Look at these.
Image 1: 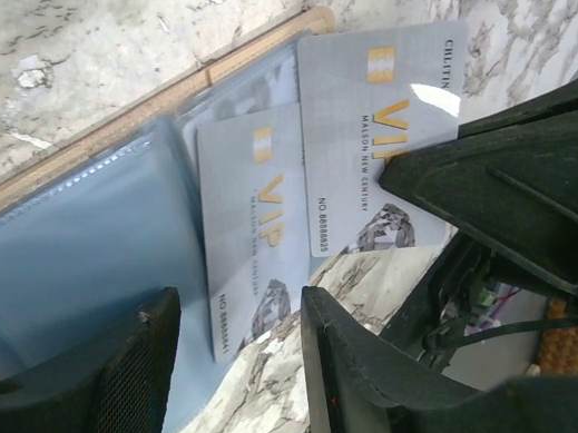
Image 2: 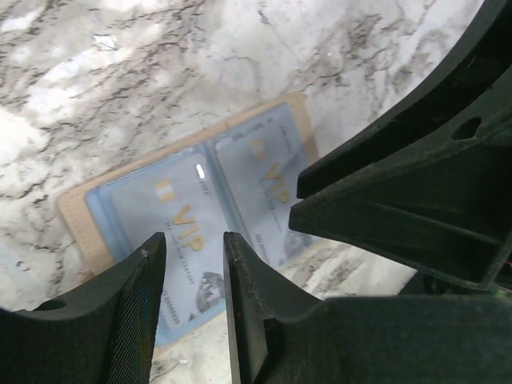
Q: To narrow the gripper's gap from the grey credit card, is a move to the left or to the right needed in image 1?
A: right
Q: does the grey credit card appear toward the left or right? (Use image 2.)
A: left
